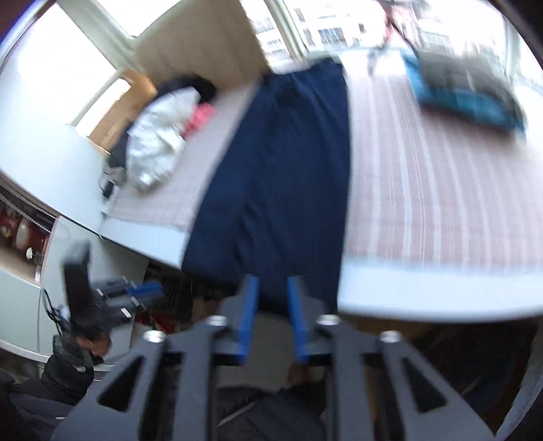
- depth reading for pixel [397, 176] (centimeters): 26.5
- range to pixel [100, 234] (centimeters): 63.7
- depth at pixel [256, 187] (centimeters): 37.0
- farther from lens, pixel [105, 166] or pixel [178, 249]: pixel [105, 166]
- viewer distance to pixel [287, 226] (centimeters): 30.7
- pixel [166, 157] distance from viewpoint (centimeters): 52.7
